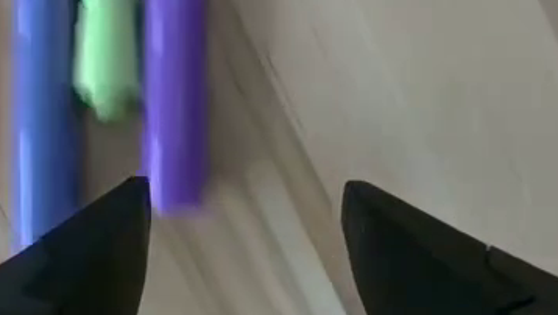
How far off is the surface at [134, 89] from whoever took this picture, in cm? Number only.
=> 13.6
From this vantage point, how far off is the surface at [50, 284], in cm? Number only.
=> 5.9
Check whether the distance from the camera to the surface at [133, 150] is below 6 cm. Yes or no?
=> no
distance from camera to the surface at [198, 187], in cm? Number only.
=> 14.2
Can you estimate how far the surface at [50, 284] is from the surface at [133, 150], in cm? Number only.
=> 9.3
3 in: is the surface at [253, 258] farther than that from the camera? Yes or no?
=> yes
